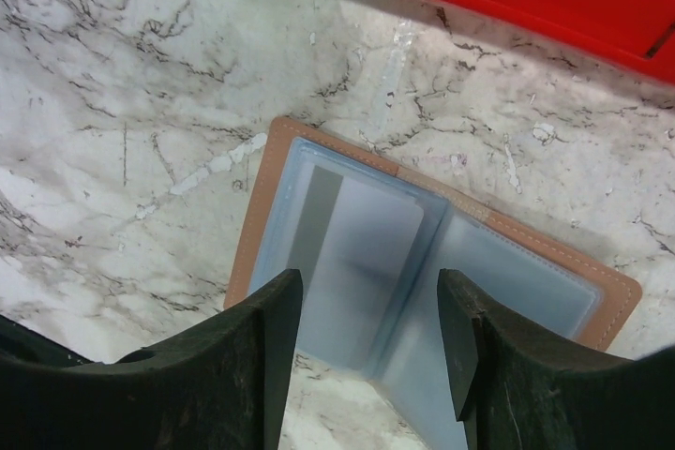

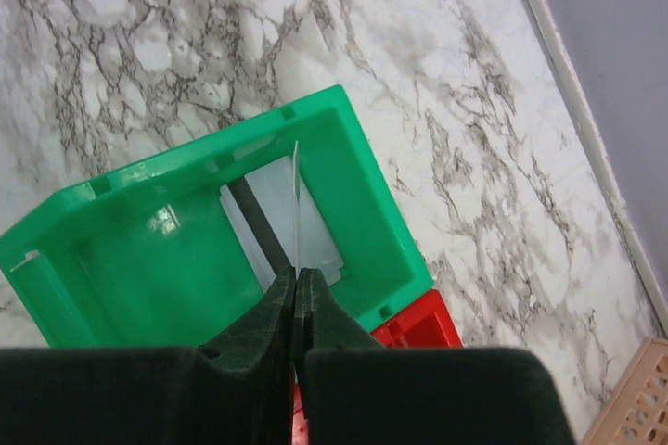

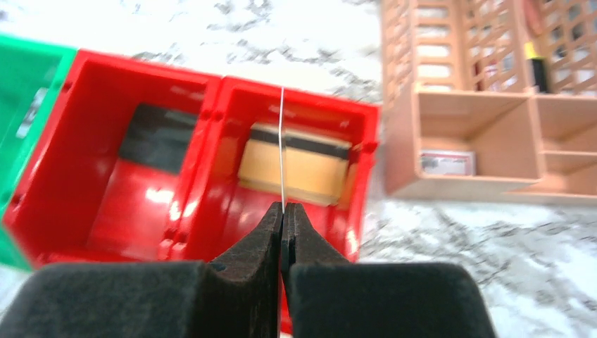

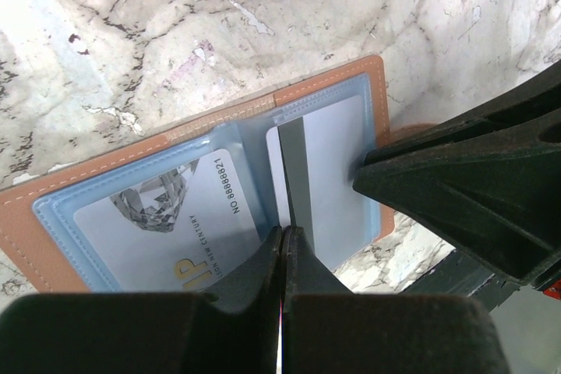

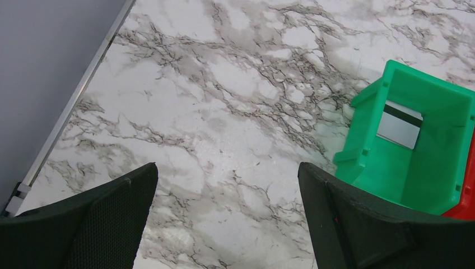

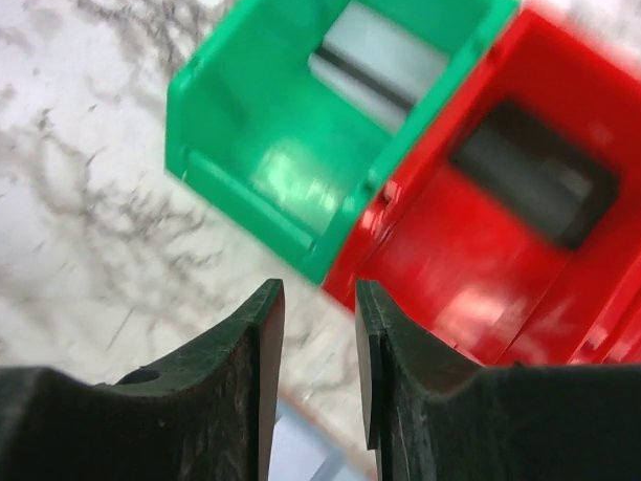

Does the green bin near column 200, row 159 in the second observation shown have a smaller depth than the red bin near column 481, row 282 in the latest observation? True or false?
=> True.
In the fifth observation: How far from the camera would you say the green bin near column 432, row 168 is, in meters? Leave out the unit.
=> 0.308
